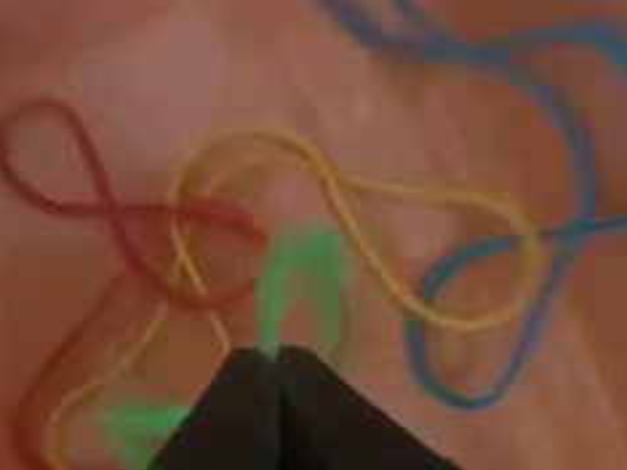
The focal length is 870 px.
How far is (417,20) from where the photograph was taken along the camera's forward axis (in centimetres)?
17.5

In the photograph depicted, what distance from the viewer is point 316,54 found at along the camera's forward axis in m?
0.177

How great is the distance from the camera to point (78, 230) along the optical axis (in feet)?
0.567

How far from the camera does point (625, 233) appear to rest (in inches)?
6.52

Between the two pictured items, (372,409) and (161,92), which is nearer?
(372,409)

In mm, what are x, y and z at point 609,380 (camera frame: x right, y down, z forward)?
(58, 29, 184)

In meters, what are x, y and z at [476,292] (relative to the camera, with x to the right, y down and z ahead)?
(0.032, 0.012, 0.183)

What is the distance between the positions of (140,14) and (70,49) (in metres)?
0.016

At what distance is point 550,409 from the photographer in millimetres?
186

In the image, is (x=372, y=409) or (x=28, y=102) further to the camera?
(x=28, y=102)

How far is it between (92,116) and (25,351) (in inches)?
1.99

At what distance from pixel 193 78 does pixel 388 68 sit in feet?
0.127

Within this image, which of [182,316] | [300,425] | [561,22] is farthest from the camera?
[182,316]

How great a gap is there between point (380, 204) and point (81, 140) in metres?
0.062

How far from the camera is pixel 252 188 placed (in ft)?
0.580

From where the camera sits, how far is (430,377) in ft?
0.602

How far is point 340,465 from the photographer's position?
75 millimetres
